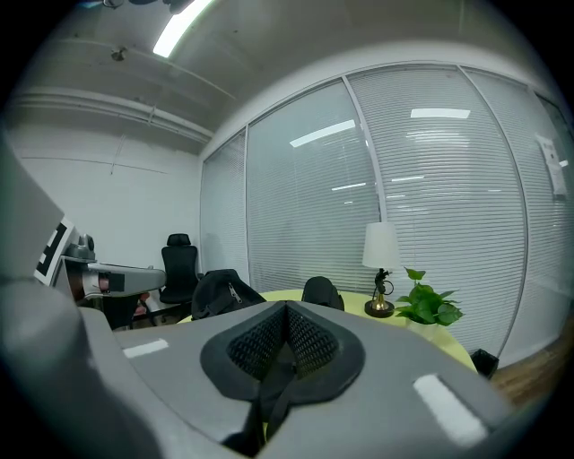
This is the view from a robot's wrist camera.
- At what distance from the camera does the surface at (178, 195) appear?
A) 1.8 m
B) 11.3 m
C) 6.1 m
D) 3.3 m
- A
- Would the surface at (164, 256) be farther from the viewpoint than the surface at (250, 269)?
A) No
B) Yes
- B
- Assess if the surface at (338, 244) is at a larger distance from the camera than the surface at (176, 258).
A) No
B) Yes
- A
